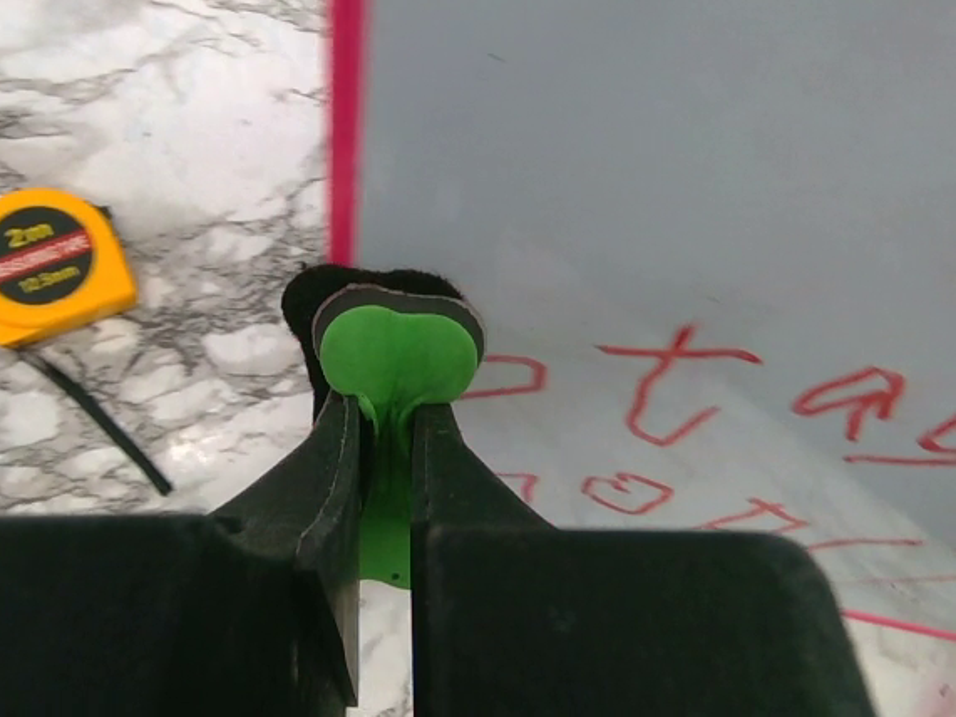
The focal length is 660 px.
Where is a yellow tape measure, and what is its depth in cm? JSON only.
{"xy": [42, 263], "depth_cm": 25.1}
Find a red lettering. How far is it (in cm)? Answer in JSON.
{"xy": [663, 357], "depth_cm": 14.1}
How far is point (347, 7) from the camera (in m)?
0.093
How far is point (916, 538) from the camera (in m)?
0.184
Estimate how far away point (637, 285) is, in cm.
12.4
